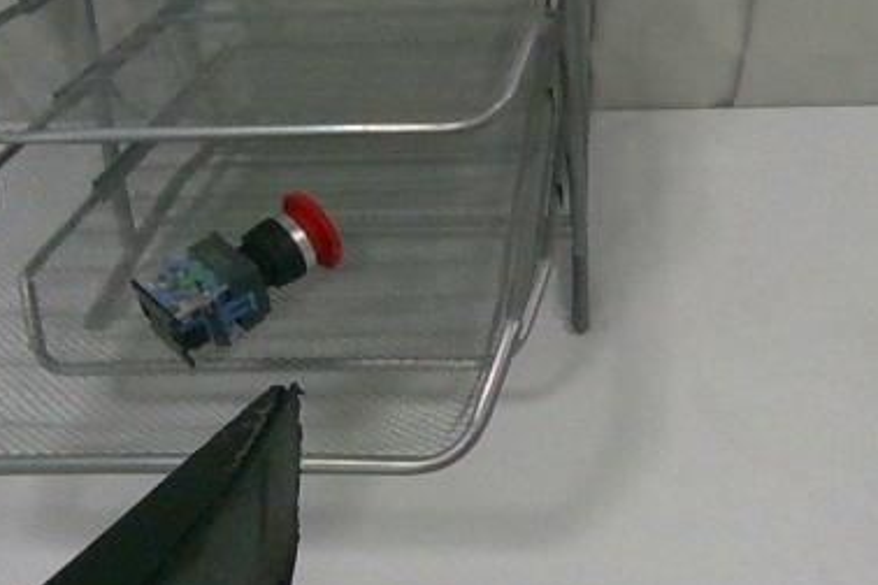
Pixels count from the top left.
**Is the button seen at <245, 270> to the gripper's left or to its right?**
left

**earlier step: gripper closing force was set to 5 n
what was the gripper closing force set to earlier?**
it was set to 5 n.

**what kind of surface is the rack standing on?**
it's standing on a plain white surface.

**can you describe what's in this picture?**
a push button with a red mushroom-shaped head and a dark and blue body lies in a silver wire mesh tray rack on a white surface, with a dark pointed gripper finger in the foreground.

